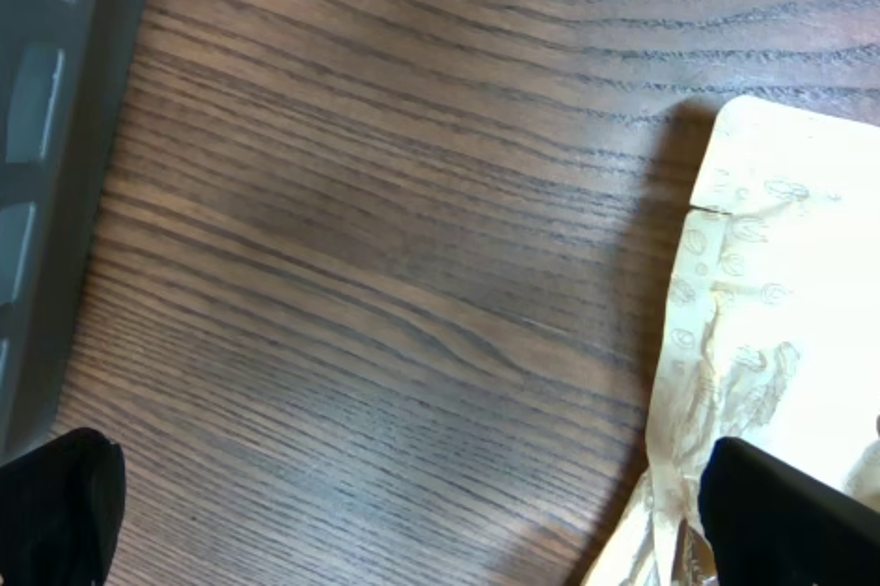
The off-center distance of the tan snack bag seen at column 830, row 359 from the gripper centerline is 0.09 metres to the right.
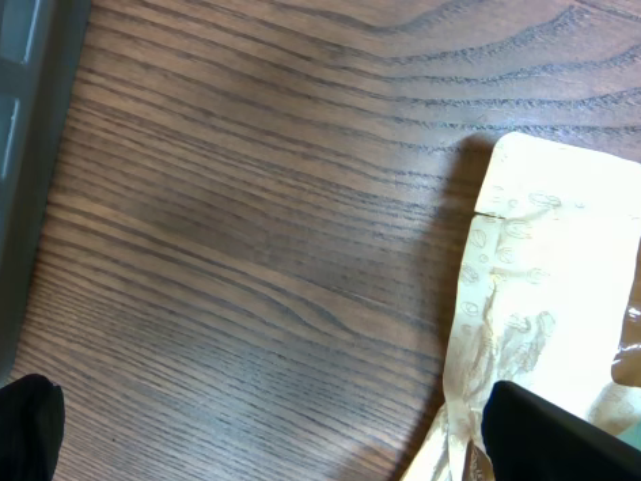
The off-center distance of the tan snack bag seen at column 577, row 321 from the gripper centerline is 0.09 metres to the right.
